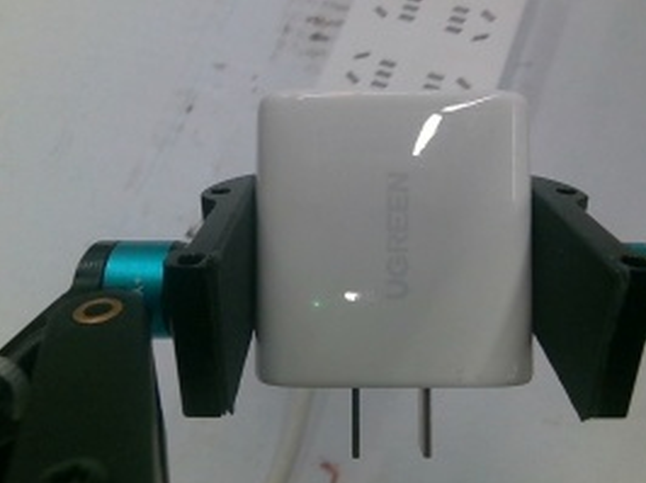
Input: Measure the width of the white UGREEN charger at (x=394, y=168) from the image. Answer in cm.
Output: 4.8 cm
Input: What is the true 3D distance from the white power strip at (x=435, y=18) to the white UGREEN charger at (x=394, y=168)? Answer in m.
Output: 0.207 m
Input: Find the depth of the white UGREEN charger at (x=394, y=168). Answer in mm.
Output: 92 mm
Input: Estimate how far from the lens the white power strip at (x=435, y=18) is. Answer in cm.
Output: 27.3 cm
